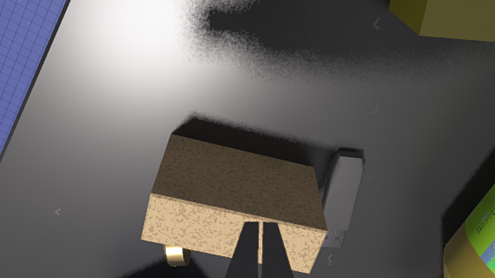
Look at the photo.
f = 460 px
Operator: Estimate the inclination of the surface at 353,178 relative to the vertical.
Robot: approx. 90°
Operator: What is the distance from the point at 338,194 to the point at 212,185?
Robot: approx. 6 centimetres
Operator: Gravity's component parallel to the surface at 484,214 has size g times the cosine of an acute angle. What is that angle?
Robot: approx. 14°
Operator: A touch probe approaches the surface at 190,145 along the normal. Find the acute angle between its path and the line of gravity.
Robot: approx. 90°
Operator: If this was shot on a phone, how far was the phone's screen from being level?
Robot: approx. 29°
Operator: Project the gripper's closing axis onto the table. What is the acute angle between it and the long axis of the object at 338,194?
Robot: approx. 84°
